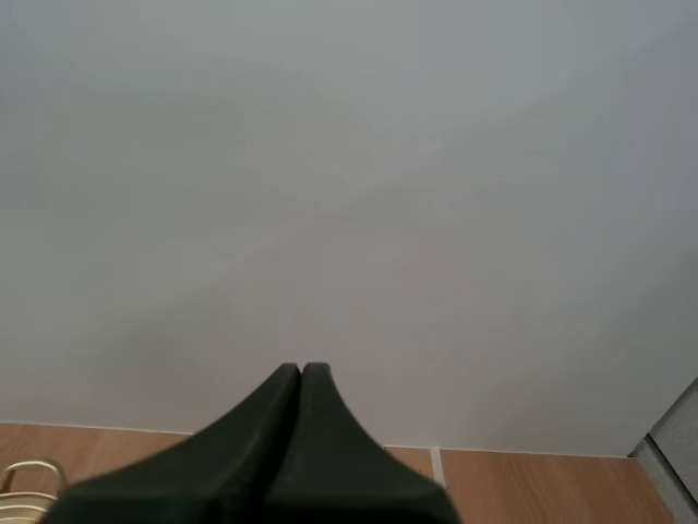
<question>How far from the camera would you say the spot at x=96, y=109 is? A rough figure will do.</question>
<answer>30 centimetres.</answer>
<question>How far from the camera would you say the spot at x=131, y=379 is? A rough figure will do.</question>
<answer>46 centimetres.</answer>
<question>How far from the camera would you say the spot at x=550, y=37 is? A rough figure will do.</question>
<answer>27 centimetres.</answer>
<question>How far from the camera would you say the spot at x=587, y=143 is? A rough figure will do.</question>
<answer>30 centimetres.</answer>
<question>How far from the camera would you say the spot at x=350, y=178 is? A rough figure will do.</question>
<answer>32 centimetres.</answer>
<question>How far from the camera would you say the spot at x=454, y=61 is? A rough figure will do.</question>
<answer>28 centimetres.</answer>
